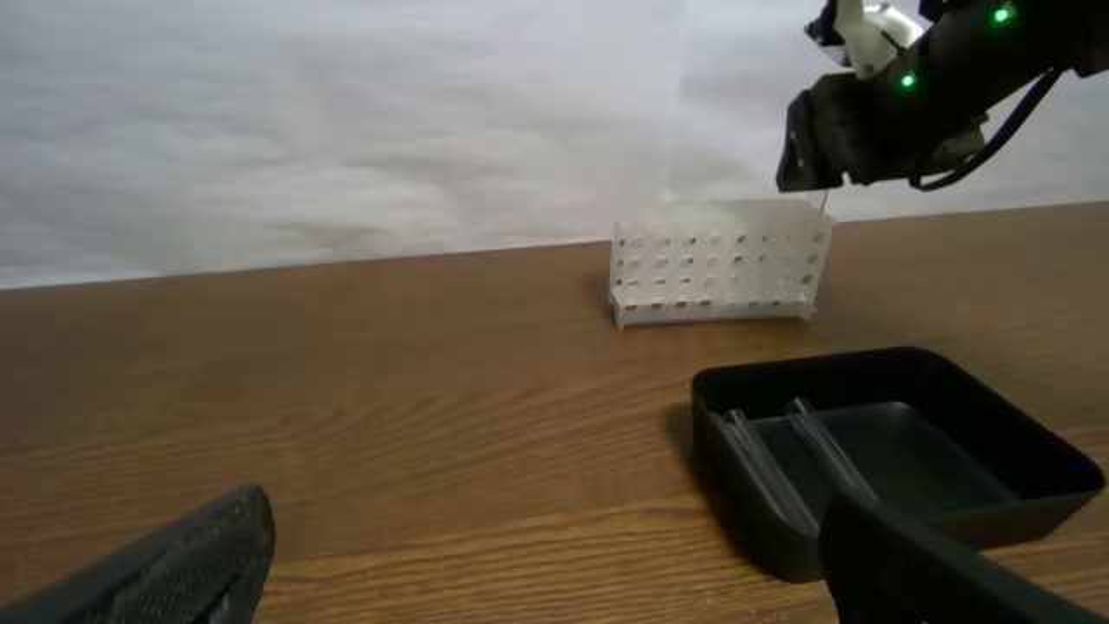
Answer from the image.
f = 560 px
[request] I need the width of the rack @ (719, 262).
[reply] 10.6 centimetres.
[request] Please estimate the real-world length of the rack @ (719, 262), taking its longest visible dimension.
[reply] 19.1 centimetres.
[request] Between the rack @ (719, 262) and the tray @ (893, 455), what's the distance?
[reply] 19.9 centimetres.
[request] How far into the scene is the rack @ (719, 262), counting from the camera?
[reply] 48.3 centimetres.
